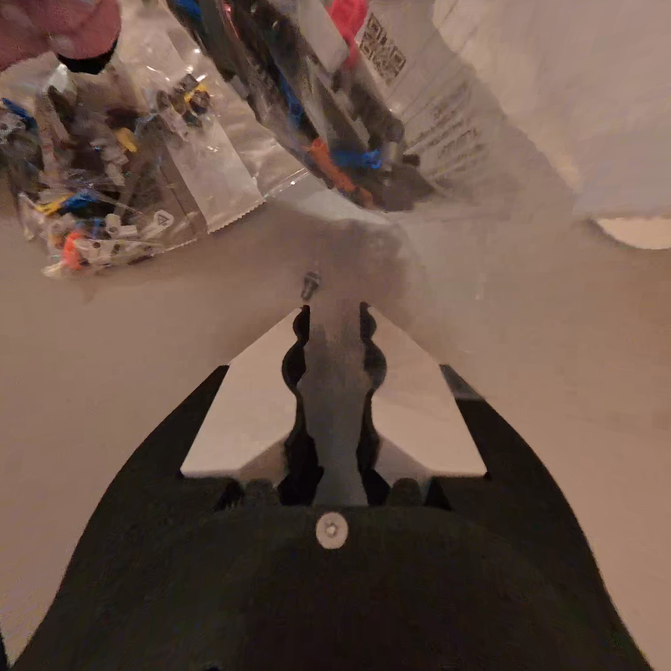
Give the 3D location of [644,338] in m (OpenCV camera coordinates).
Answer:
(0.163, 0.002, 0.149)

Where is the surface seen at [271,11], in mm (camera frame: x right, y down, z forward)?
(-18, -90, 78)

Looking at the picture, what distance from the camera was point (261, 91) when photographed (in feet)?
0.359

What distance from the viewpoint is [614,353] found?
14.9 cm

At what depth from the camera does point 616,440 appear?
0.142m

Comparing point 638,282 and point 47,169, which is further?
point 47,169

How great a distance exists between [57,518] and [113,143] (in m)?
0.245

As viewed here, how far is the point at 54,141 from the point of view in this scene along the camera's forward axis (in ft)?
0.640

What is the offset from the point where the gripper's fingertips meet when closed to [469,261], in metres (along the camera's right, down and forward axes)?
(0.078, -0.029, 0.013)

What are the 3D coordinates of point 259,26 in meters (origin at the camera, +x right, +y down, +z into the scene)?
(-0.023, -0.093, 0.085)

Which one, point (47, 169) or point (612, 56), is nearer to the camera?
point (612, 56)

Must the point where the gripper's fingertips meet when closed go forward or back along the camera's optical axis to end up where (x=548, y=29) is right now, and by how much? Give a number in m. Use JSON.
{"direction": "back", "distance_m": 0.106}

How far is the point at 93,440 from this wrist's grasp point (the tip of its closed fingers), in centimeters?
16.8

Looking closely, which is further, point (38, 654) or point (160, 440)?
point (160, 440)

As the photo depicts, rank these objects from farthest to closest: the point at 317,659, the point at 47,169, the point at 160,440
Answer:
the point at 47,169 > the point at 160,440 > the point at 317,659

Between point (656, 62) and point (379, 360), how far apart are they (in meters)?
0.081

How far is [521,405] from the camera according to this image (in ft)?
0.489

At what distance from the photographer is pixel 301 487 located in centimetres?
15.4

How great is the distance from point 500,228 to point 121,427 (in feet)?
0.841

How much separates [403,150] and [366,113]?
0.015m

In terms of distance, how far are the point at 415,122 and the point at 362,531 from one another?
99mm

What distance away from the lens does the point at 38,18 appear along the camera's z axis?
0.139 metres

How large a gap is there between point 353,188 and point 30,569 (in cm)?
27.3

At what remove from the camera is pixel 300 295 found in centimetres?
17.3

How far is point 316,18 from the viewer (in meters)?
0.071

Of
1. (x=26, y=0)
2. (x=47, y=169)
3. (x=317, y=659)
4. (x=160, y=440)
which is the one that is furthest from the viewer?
(x=47, y=169)

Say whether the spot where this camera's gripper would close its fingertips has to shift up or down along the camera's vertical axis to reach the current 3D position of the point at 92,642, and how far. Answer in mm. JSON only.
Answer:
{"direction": "down", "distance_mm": 56}
